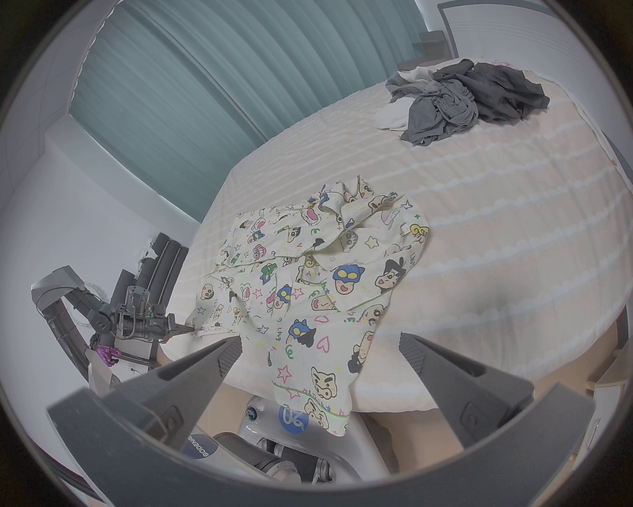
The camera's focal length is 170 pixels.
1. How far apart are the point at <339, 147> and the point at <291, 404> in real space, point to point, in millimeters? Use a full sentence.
The point at <291, 404> lies at a distance from the point at <339, 147> of about 682 mm.
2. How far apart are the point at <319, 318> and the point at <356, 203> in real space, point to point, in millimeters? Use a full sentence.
The point at <356, 203> lies at a distance from the point at <319, 318> of about 199 mm.
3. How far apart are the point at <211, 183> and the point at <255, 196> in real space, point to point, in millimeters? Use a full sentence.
The point at <255, 196> lies at a distance from the point at <211, 183> of about 1586 mm.
